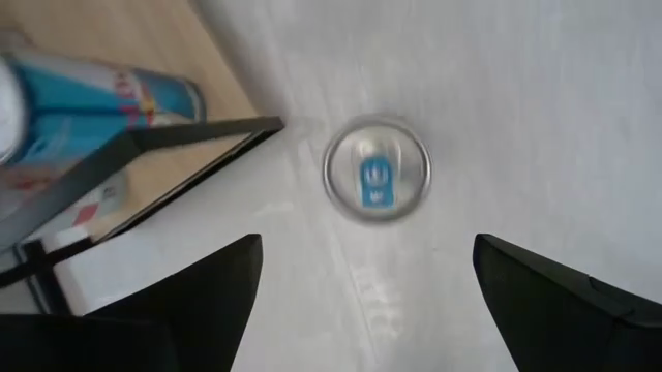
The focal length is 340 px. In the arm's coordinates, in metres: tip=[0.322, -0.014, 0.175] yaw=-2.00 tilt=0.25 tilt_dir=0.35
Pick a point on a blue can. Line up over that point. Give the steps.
Blue can: pixel (377, 177)
Going straight down, the gripper lands at: (384, 175)
Offset right in the picture ≈ -0.007 m
Offset up in the picture ≈ -0.001 m
Picture right, in the arm's axes = (cos(yaw), sin(yaw)) = (cos(-2.00), sin(-2.00)) = (-0.416, -0.909)
Picture up, in the arm's axes = (-sin(yaw), cos(yaw)) = (0.909, -0.416)
Move = offset right · picture right + offset up · picture up = -0.007 · (-0.416, -0.909) + (-0.001) · (0.909, -0.416) = (0.002, 0.007) m
New position = tip + move = (0.322, -0.014) + (0.002, 0.007) = (0.324, -0.007) m
Distance to move = √(0.002² + 0.007²) = 0.007 m
Lined up already (within 0.02 m)? 0.007 < 0.02, so yes
